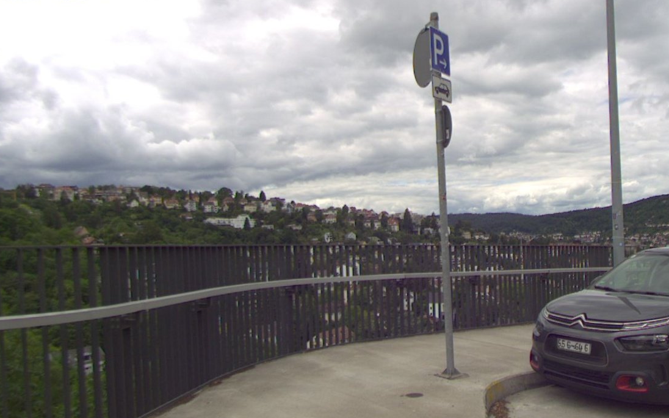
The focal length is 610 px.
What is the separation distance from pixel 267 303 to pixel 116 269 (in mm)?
2612

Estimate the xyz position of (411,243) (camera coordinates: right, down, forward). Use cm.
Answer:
(113, 48, 875)

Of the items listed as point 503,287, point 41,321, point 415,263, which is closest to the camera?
point 41,321

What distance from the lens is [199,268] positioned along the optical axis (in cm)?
590

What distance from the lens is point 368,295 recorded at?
8.32 m

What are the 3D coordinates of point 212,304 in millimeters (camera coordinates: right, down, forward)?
(-1143, 878, 5904)

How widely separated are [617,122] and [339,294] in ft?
23.3

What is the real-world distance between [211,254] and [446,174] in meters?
2.46

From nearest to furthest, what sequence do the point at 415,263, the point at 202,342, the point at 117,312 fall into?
the point at 117,312 < the point at 202,342 < the point at 415,263

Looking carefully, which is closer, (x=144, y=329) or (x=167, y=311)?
(x=144, y=329)

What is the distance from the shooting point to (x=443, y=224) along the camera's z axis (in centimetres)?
603

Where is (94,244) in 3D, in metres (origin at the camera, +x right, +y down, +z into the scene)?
(-1.63, 0.24, 4.43)

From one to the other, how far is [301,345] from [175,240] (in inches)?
103

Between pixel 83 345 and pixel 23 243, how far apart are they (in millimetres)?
738

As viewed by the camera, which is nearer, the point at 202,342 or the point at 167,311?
the point at 167,311

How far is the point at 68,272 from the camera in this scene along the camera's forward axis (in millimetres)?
4182

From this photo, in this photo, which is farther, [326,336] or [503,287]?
[503,287]

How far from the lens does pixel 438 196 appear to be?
20.2 feet

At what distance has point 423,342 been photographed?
25.7 ft

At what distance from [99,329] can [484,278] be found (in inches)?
254

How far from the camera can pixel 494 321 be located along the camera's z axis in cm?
950

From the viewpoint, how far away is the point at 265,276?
696 centimetres

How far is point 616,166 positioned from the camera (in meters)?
11.5
